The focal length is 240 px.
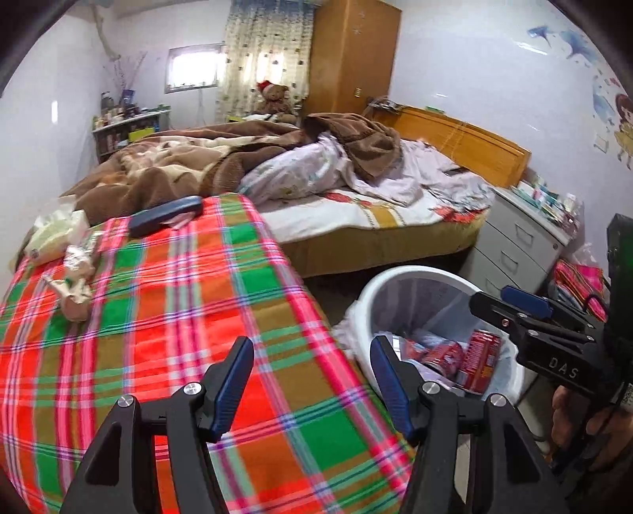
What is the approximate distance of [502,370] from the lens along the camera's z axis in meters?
0.23

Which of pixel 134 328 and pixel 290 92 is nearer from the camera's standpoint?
pixel 134 328

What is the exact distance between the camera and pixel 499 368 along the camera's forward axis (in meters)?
0.24

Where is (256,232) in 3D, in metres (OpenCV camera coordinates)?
(-0.089, -0.069, 0.366)

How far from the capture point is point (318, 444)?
6.20 inches

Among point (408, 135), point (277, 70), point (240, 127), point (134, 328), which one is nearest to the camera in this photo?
point (134, 328)

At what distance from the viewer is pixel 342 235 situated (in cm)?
66.4

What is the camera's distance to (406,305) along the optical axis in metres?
0.36

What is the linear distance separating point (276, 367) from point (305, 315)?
6.8 centimetres

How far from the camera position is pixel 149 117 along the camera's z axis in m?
1.48

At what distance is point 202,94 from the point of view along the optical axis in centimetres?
175.4

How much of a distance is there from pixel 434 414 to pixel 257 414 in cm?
15.3

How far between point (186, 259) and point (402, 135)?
188.6 cm

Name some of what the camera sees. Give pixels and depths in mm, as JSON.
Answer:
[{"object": "plaid tablecloth", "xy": [166, 316], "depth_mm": 226}]

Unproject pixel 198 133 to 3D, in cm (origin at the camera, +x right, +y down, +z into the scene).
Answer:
(-70.0, -87.6, 116.7)

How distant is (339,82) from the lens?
1.51 metres

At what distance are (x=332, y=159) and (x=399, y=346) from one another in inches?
28.15

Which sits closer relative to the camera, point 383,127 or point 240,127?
point 383,127
